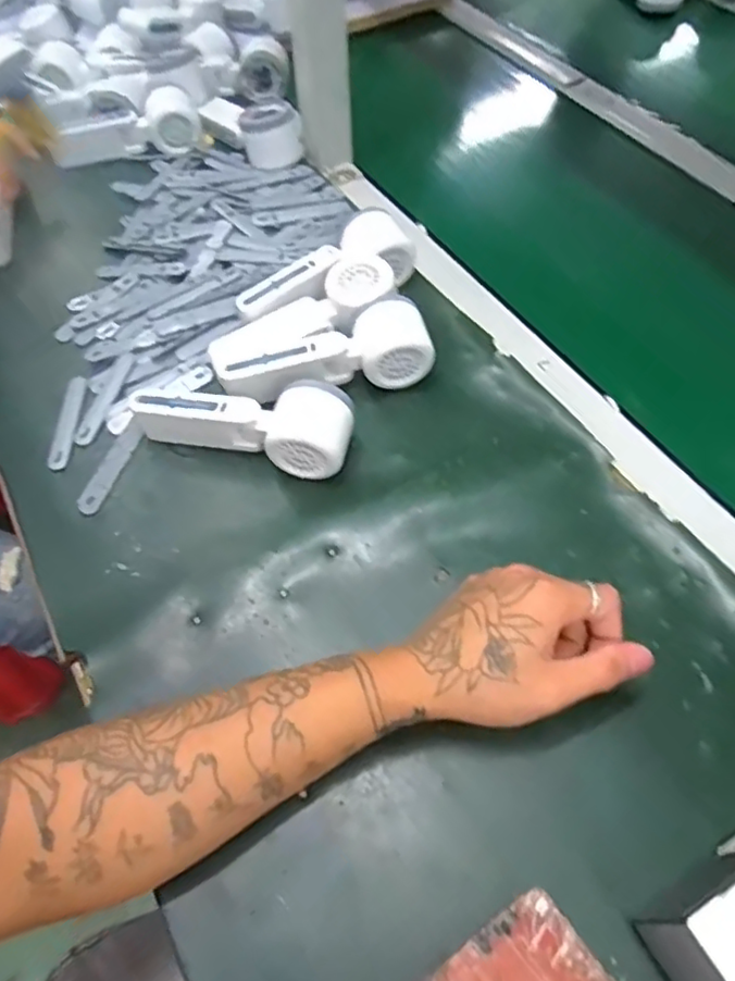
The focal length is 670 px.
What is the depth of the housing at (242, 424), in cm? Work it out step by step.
Edges: (133, 400), (346, 455)
Real size ≈ 16.6 cm
Size in the image = √((346 − 133)² + (455 − 400)²) = 220 px
Distance = focal length × real size ÷ size in the image = 670 × 16.6 ÷ 220 = 50.6 cm
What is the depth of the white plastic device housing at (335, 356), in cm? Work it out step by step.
Edges: (226, 392), (427, 328)
Real size ≈ 16.9 cm
Size in the image = √((427 − 226)² + (392 − 328)²) = 211 px
Distance = focal length × real size ÷ size in the image = 670 × 16.9 ÷ 211 = 53.7 cm
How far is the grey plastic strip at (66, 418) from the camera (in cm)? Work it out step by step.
Edges: (79, 377), (54, 471)
Real size ≈ 7.8 cm
Size in the image = √((79 − 54)² + (471 − 377)²) = 97 px
Distance = focal length × real size ÷ size in the image = 670 × 7.8 ÷ 97 = 53.9 cm
